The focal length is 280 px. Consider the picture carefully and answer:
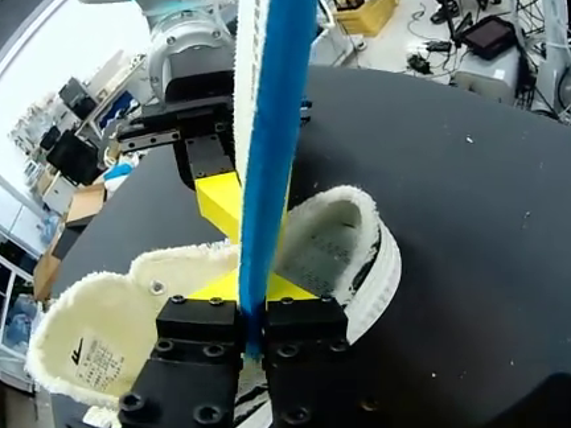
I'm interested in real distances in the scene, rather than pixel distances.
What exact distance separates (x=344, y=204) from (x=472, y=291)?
0.095 metres

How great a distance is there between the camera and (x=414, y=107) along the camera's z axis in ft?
0.726

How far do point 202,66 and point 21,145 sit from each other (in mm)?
5155

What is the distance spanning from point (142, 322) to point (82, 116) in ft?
14.661

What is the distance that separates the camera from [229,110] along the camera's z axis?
16.3cm

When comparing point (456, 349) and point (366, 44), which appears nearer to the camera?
point (456, 349)

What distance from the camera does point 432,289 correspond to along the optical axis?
14.7 cm

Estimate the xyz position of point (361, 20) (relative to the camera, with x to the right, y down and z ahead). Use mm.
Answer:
(601, -1366, 1620)

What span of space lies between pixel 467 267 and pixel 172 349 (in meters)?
0.157

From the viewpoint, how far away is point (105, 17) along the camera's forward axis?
110.60 inches

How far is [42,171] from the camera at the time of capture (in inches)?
119.40

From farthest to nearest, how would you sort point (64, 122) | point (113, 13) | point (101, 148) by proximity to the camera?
point (64, 122), point (113, 13), point (101, 148)

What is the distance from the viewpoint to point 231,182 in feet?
0.431

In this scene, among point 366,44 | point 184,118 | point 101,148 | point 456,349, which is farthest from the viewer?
point 366,44

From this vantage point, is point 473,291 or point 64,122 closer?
point 473,291

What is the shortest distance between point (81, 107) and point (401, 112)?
448.6 centimetres

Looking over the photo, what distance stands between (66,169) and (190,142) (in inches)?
140.46

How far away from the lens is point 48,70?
2.698 m

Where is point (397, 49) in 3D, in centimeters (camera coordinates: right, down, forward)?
(77.6, -104.2, 150.8)

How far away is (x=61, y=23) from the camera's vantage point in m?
2.437

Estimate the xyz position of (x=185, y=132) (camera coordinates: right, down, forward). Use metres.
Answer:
(-0.063, -0.051, 0.164)

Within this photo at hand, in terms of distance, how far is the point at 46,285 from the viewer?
113.1 centimetres

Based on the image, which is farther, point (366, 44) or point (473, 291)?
point (366, 44)
